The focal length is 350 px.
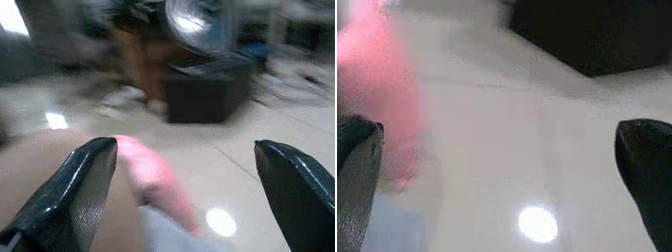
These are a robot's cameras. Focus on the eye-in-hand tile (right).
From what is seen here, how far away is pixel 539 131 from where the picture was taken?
944 millimetres

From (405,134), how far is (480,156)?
233mm

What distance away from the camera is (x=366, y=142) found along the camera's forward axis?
82 mm

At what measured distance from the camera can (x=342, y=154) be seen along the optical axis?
0.232 ft

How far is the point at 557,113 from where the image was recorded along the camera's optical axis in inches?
39.29

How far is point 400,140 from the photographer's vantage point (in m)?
0.676

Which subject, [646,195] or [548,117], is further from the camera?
[548,117]

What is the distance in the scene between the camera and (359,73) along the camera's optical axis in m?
0.535

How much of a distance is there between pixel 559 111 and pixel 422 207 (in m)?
0.464

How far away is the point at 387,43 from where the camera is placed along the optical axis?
2.002ft

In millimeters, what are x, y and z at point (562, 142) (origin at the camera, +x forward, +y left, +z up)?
(936, -148, -43)

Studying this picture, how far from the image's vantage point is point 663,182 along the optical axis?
0.275 feet

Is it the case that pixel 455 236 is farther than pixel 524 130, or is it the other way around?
pixel 524 130

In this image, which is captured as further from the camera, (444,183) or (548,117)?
(548,117)

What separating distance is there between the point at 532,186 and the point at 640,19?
0.563 m

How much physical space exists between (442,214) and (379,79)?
330 millimetres

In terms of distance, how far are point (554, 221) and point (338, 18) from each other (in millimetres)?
601

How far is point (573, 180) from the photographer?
877 millimetres

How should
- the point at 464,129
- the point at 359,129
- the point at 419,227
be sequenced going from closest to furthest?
the point at 359,129, the point at 419,227, the point at 464,129

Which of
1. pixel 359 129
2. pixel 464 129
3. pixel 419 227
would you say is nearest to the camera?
pixel 359 129

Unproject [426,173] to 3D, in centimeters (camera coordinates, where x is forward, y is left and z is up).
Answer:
(80.9, 17.9, -10.9)

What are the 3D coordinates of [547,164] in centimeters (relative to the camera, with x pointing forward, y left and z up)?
(88.8, -10.4, -9.4)

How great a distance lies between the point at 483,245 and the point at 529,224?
0.377 ft
